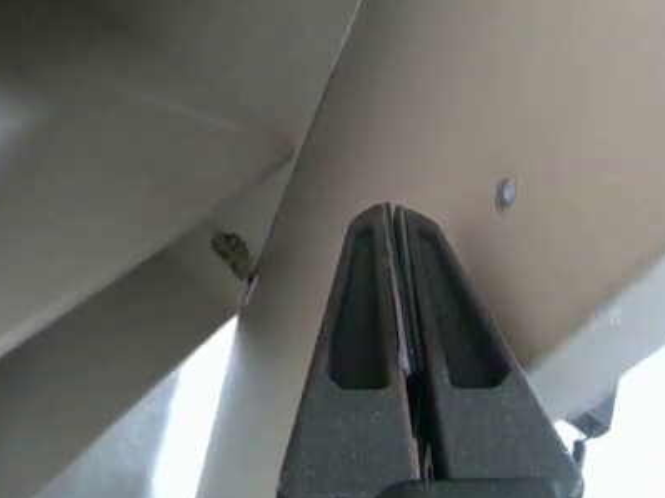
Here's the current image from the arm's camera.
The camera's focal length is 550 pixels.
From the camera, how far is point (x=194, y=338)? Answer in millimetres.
Roughly 645 millimetres from the viewpoint.
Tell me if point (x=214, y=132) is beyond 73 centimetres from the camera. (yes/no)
no
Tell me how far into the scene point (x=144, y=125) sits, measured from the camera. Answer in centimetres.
Looks like 46.6 centimetres.
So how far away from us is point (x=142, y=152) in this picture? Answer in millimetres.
444 millimetres.
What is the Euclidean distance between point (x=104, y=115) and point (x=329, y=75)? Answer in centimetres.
That's roughly 19.0 centimetres.
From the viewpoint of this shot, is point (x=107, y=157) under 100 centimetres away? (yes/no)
yes
